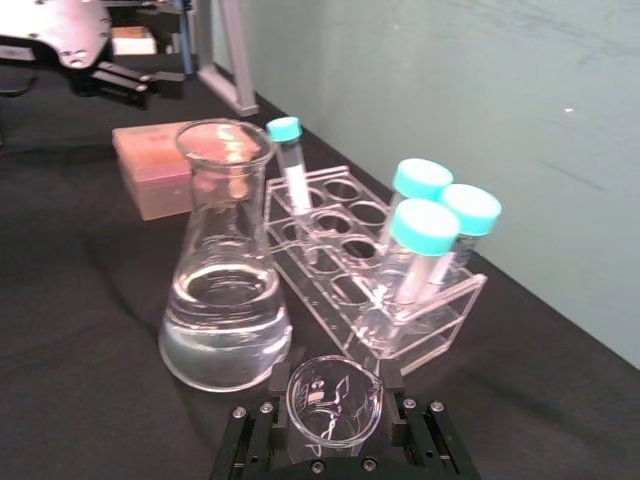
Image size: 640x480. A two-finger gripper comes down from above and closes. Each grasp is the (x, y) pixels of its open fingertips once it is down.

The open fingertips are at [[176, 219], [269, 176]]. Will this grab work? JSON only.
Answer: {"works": true}

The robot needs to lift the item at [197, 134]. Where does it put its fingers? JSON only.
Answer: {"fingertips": [[153, 209], [295, 211]]}

